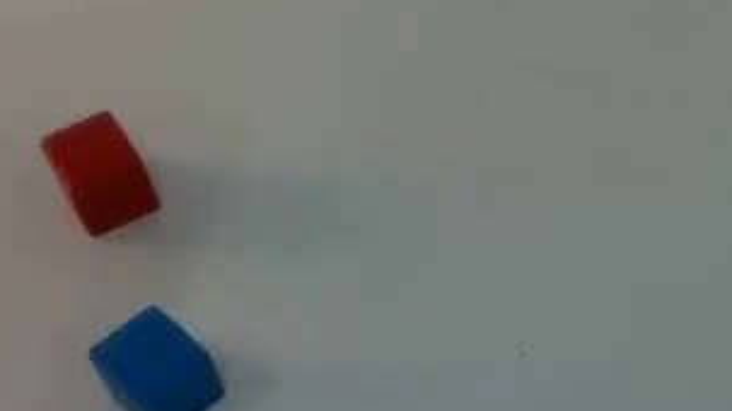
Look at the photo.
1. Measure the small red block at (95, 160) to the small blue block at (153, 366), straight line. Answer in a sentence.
They're about 97 mm apart.
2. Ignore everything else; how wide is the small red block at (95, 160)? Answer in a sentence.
My estimate is 28 mm.
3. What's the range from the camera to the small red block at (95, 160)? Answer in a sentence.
That's 538 mm.
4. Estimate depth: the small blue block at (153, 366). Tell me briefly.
Looks like 485 mm.
